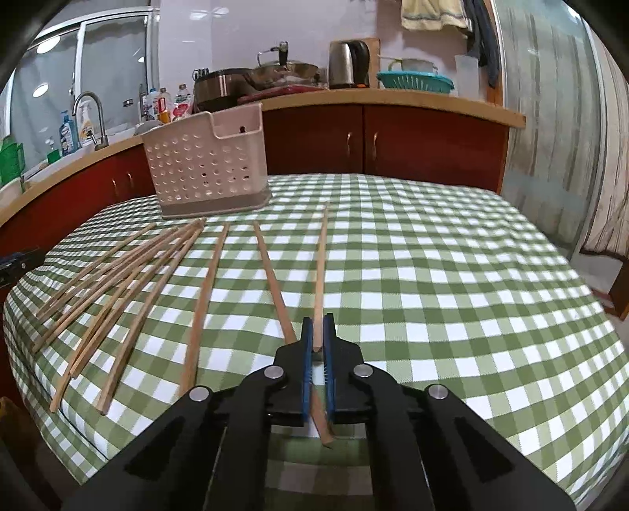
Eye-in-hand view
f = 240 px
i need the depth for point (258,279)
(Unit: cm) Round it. 19
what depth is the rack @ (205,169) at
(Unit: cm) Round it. 28
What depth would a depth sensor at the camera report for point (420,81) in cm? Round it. 58
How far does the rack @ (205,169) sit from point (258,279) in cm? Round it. 19
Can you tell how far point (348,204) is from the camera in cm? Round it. 31
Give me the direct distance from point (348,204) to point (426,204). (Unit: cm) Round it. 11
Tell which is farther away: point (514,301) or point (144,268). point (144,268)
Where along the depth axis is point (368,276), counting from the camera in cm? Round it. 19
